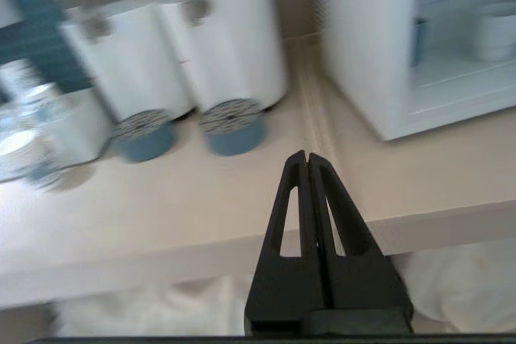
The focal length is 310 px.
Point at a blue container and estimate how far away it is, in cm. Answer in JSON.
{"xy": [145, 135], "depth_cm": 59.2}
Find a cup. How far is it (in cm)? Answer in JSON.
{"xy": [503, 18], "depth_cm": 47.5}
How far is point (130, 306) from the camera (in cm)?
77.3
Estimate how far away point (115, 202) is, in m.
0.536
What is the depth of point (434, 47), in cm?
60.9
